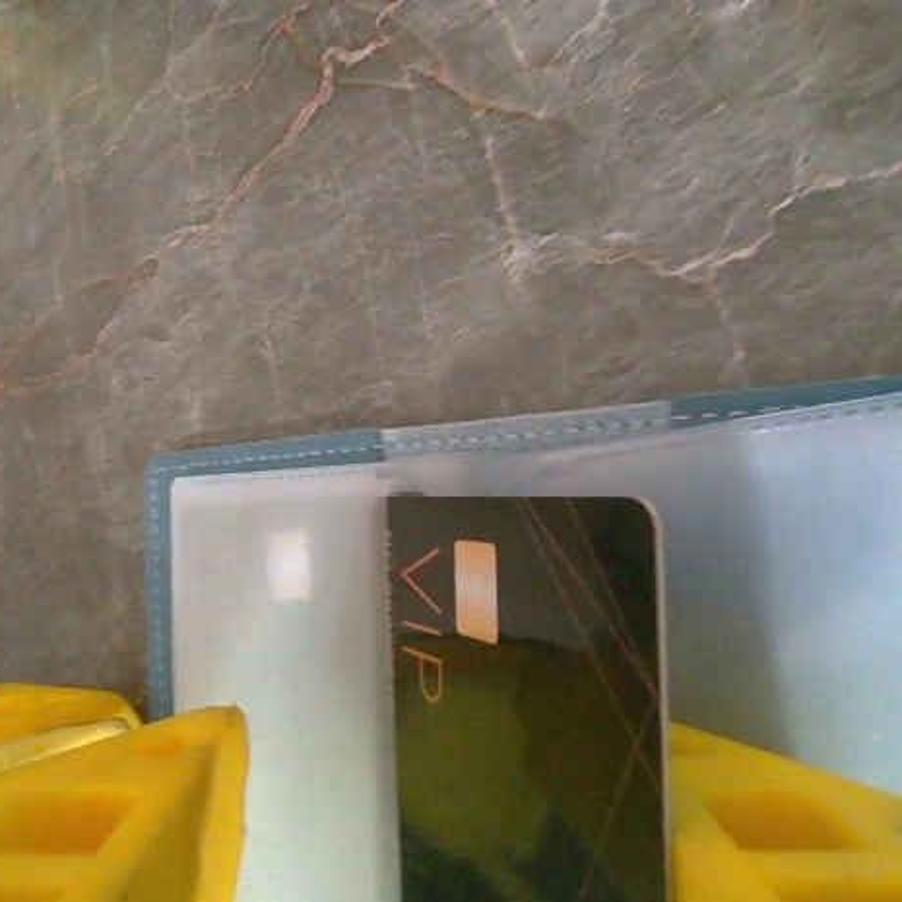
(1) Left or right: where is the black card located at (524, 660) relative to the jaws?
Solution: Right, judging by the image.
